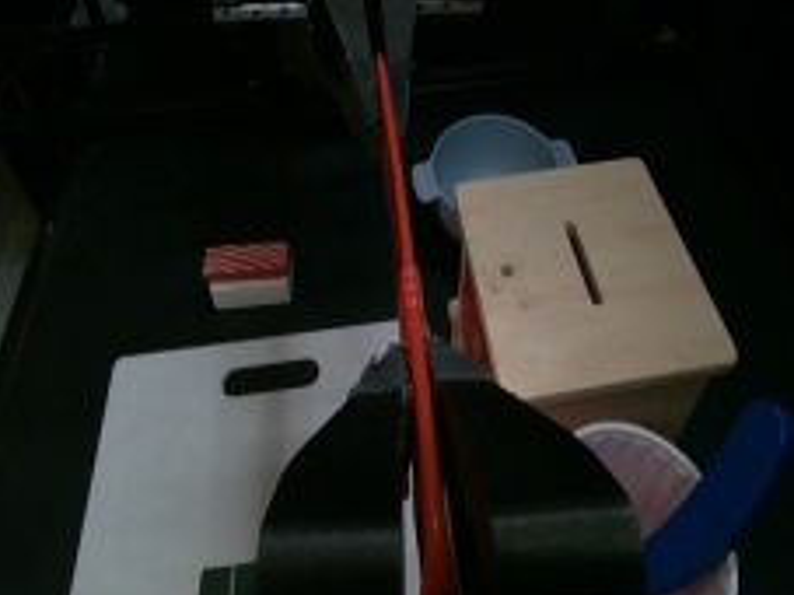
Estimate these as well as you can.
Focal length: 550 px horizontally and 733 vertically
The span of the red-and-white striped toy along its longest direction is 0.075 meters.
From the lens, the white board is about 0.414 meters away.
